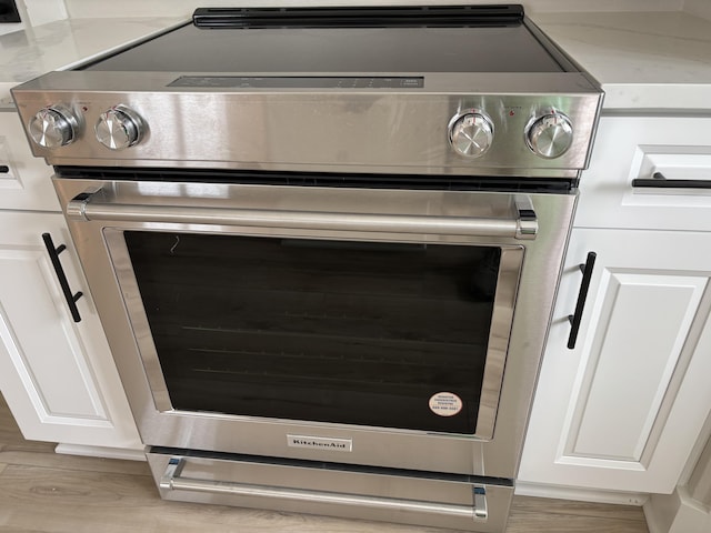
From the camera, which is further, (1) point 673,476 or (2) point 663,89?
(1) point 673,476

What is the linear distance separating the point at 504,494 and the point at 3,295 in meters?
1.06

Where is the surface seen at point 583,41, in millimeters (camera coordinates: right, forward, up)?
(405, 943, 399)

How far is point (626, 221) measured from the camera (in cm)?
81

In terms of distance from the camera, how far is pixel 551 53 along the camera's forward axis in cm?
88

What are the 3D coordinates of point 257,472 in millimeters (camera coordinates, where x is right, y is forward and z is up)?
(-209, 1131, -438)

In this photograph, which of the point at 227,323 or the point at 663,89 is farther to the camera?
the point at 227,323

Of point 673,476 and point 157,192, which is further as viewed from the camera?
point 673,476

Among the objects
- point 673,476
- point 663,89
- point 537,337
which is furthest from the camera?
point 673,476

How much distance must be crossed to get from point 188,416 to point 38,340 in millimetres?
343

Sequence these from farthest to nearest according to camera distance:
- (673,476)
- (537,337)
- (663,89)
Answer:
(673,476) > (537,337) > (663,89)

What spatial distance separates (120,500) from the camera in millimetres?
1272

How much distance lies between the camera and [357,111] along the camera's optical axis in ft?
2.28

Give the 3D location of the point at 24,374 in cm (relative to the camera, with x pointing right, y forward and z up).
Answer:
(-71, 114, -23)

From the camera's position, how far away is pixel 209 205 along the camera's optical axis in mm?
798

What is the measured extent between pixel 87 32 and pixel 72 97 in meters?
0.53

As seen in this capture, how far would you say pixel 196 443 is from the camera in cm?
112

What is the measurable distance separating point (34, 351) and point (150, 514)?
1.53ft

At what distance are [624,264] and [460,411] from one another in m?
0.38

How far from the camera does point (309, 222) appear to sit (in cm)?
77

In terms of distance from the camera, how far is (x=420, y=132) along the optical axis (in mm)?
704

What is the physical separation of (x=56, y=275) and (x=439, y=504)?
0.87 metres

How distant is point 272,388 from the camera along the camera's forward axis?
3.34 ft
